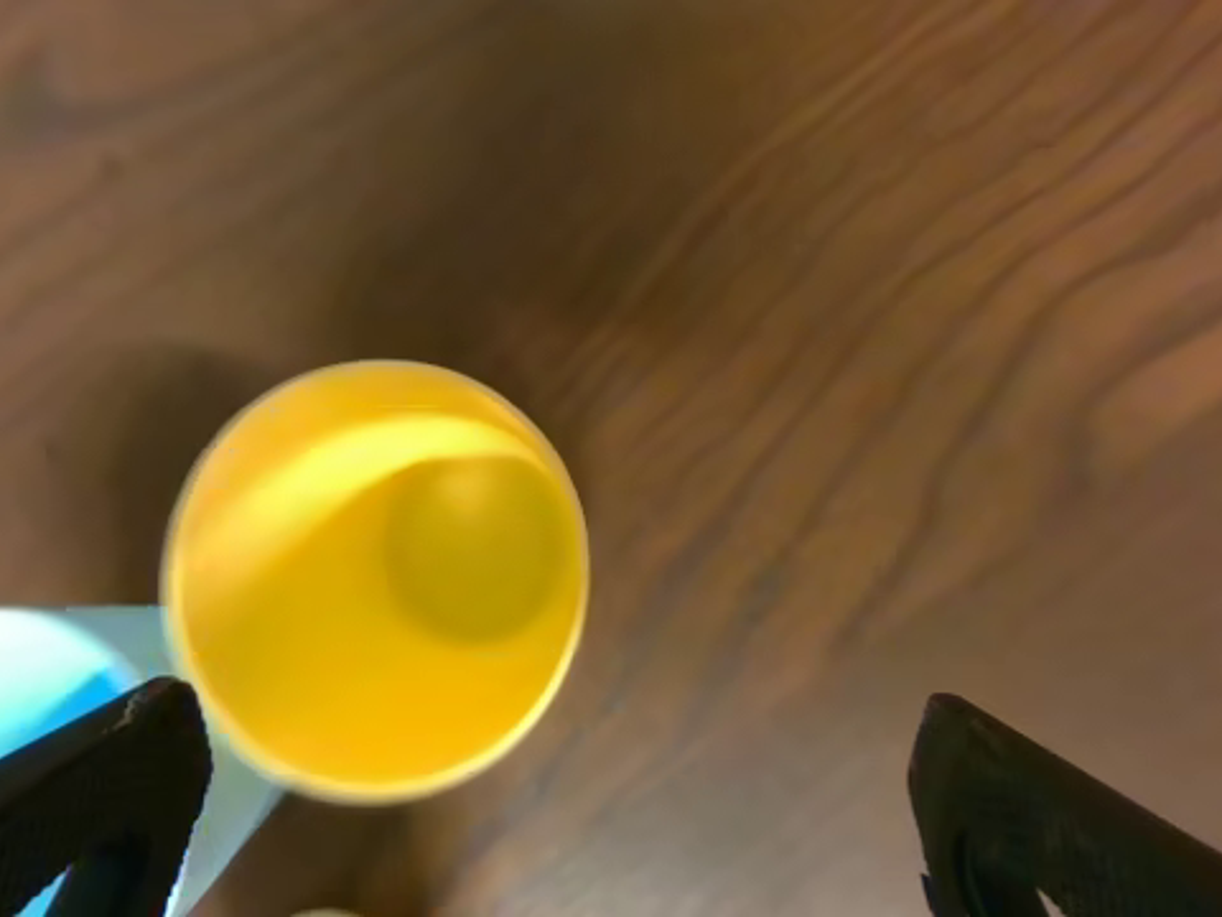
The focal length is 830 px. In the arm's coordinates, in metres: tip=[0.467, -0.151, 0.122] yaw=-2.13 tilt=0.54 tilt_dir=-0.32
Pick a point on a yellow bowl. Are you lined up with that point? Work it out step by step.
Yellow bowl: at (378, 548)
Going straight down, the gripper lands at: (616, 632)
Gap right in the picture ≈ -0.063 m
Gap up in the picture ≈ 0.022 m
Picture right, in the arm's axes = (cos(yaw), sin(yaw)) = (cos(-2.13), sin(-2.13)) = (-0.531, -0.848)
Picture up, in the arm's axes = (-sin(yaw), cos(yaw)) = (0.848, -0.531)
Move = gap right × picture right + gap up × picture up = -0.063 × (-0.531, -0.848) + 0.022 × (0.848, -0.531) = (0.052, 0.042) m
Target = tip + move = (0.467, -0.151) + (0.052, 0.042) = (0.519, -0.109) m
Distance to move = √(0.052² + 0.042²) = 0.067 m
Lined up (within 0.02 m)? 0.067 ≥ 0.02, so no
